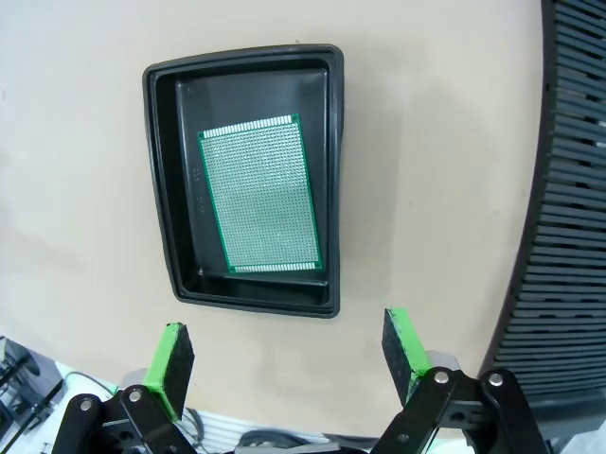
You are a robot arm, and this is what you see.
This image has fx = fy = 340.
What's the distance to the surface at (x=265, y=199) from the camera position, in m? No need to be exact.
That's 0.26 m.
Checking: how far is the surface at (x=392, y=119) from the surface at (x=287, y=220), in m? No need to be exact.
It comes to 0.11 m.
How far from the camera would you say the surface at (x=404, y=272) is, in m? No need to be exact.
Somewhere near 0.26 m.
depth from camera for the surface at (x=306, y=82)
Measure in m. No need to be exact.
The depth is 0.22 m.
Length of the straight line joining the surface at (x=404, y=272) and the surface at (x=265, y=199), in m? No need to be exact.
They're about 0.12 m apart.
Camera-wise, the surface at (x=277, y=22) or the surface at (x=287, y=220), which is closer?
I'd say the surface at (x=277, y=22).
At what distance from the camera does the surface at (x=392, y=119) appear, in m? No need to be exact.
Its depth is about 0.22 m.
From the camera, how far is the surface at (x=467, y=116), in m? No need to be exact.
Around 0.21 m.
